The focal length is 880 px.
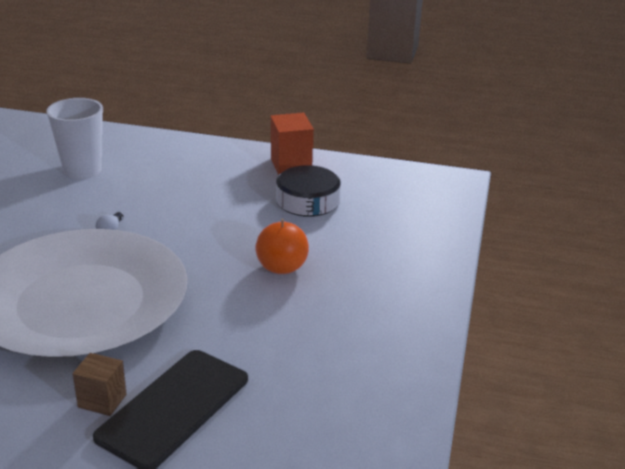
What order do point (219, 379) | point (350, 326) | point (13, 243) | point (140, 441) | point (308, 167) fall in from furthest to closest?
point (308, 167), point (13, 243), point (350, 326), point (219, 379), point (140, 441)

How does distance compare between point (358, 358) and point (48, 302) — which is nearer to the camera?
point (358, 358)

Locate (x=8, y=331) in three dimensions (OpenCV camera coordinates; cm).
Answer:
(-31.4, 10.0, 90.7)

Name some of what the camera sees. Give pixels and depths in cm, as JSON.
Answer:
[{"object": "can", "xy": [308, 191], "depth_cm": 112.5}, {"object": "bulb", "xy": [109, 221], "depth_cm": 107.1}, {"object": "block", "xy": [291, 140], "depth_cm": 120.5}]

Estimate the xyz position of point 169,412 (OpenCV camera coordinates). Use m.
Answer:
(-0.133, 0.166, 0.819)

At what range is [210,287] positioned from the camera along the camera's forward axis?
1003 millimetres

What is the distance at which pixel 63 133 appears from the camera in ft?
3.815

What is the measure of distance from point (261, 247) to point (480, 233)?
29.4 centimetres

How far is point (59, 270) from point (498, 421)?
116.6cm

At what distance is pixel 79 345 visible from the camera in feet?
2.919

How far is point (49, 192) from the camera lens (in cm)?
117.6

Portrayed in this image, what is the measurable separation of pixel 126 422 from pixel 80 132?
0.491 m

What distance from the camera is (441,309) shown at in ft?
3.213

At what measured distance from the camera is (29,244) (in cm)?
103.0

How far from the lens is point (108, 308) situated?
3.141ft

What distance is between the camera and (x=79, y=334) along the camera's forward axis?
918 millimetres

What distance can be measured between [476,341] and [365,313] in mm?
1202

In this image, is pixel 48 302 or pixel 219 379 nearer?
pixel 219 379
